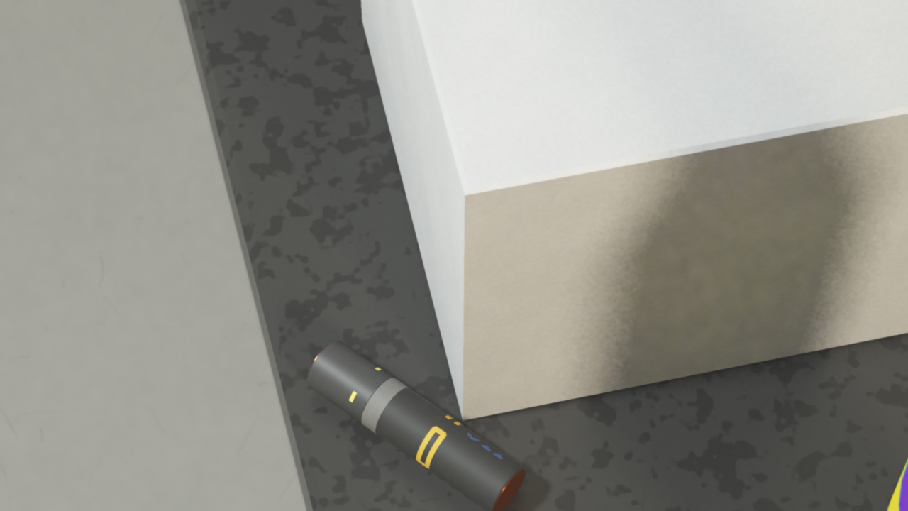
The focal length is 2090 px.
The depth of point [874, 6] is 34.8 centimeters.
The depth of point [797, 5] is 34.8 centimeters.
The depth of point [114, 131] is 127.7 centimeters.
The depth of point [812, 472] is 38.9 centimeters.
